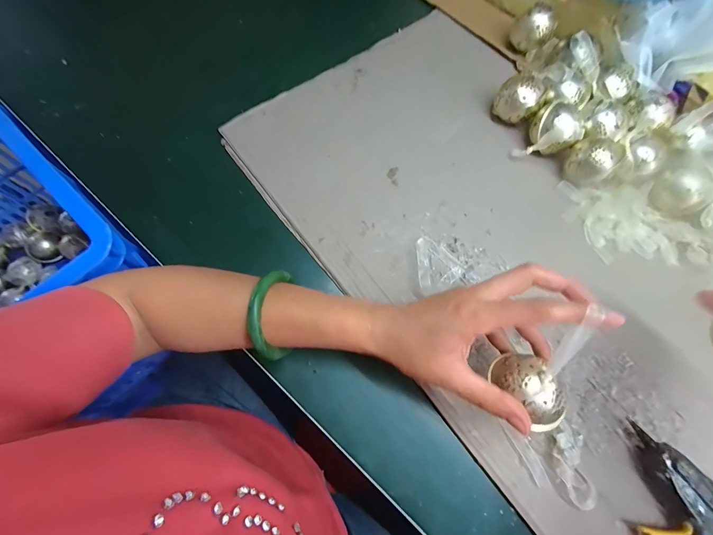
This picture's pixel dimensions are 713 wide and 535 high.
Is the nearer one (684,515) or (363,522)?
(684,515)

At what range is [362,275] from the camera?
1.205 feet

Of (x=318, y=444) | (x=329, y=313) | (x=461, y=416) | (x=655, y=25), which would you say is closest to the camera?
(x=329, y=313)

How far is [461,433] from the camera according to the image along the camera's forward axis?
0.330 meters

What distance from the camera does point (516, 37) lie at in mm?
470

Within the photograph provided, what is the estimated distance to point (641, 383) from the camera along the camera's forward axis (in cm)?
34.9

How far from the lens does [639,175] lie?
1.298ft

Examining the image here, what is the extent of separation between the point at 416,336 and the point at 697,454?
0.314m

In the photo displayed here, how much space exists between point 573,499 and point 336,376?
0.775ft

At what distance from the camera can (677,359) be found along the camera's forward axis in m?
0.354

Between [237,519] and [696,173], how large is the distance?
0.557 meters

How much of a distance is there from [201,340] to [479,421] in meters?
0.269

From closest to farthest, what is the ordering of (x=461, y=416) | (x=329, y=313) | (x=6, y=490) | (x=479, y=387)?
(x=6, y=490)
(x=479, y=387)
(x=329, y=313)
(x=461, y=416)

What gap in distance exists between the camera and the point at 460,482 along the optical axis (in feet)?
1.067

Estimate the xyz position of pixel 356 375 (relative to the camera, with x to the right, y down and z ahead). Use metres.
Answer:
(0.000, 0.110, 0.354)

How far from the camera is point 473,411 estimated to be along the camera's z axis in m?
0.330

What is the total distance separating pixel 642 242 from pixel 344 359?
0.353 metres

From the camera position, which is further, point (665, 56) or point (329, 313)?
point (665, 56)

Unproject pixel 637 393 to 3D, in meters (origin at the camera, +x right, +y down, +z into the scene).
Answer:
(0.278, 0.125, 0.343)

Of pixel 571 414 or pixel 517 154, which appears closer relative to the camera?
pixel 571 414

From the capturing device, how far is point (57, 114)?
1.385ft

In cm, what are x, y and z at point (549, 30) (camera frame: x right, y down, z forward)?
(25.0, -30.6, 44.7)

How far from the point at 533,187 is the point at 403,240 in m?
0.176
